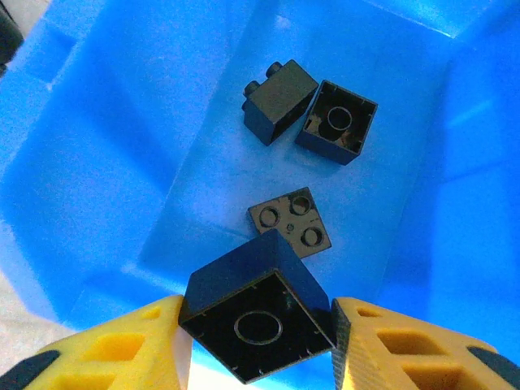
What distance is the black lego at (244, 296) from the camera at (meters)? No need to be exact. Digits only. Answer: 0.08
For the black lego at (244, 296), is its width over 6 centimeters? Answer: No
